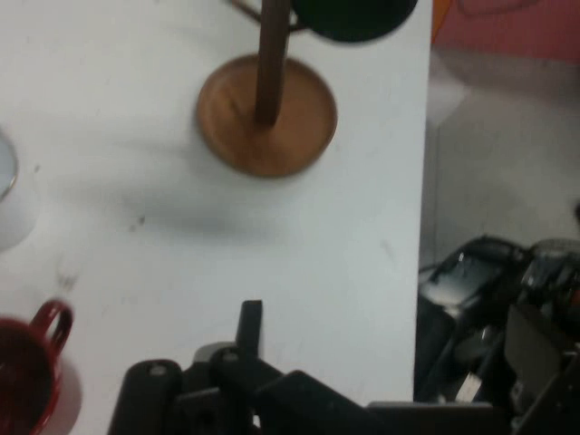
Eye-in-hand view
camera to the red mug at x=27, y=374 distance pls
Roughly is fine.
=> ~48 cm
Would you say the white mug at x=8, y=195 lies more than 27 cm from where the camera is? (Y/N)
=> Y
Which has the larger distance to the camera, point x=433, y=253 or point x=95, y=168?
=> Point x=433, y=253
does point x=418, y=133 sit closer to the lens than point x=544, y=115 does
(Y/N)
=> Y
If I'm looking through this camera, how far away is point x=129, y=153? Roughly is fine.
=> ~57 cm
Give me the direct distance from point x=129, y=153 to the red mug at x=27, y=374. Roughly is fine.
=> ~23 cm
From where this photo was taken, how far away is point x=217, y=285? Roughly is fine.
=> ~52 cm
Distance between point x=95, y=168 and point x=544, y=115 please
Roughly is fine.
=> ~123 cm
